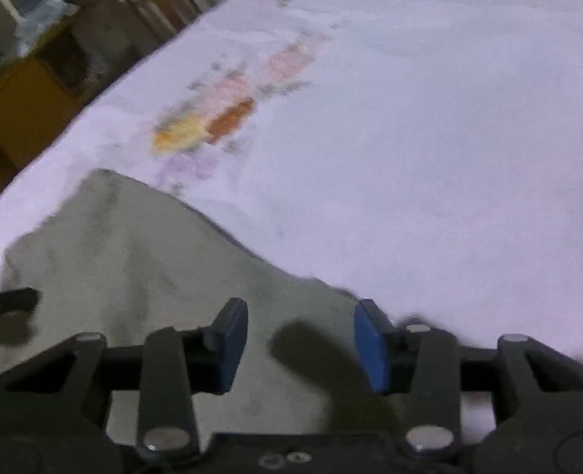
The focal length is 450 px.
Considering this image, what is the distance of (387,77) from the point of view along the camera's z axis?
0.335 metres

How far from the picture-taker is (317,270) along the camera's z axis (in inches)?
9.45

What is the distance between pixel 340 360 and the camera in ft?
0.565

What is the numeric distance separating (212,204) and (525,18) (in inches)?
11.47

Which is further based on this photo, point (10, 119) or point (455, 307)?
point (10, 119)

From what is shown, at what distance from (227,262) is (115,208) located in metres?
0.163

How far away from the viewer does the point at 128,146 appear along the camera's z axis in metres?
0.531

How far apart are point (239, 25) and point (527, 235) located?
1.891 feet

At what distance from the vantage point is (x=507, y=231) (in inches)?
7.62

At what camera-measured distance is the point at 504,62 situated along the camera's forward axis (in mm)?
268

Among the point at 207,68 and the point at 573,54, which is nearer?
the point at 573,54

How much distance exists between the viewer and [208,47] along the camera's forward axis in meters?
0.626

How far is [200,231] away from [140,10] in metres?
1.971

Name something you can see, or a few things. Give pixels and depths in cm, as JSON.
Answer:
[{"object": "pants", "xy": [143, 242], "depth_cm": 31.4}, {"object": "wide bed", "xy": [550, 99], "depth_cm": 22.6}]

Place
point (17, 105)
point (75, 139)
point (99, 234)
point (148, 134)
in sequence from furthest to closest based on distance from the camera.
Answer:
point (17, 105) > point (75, 139) > point (148, 134) > point (99, 234)

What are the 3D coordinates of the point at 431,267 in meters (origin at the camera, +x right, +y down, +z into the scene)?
(0.066, 0.015, 0.204)

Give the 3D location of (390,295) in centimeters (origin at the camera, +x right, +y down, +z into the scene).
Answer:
(4.6, 2.8, 20.5)

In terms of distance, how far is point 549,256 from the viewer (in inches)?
6.83
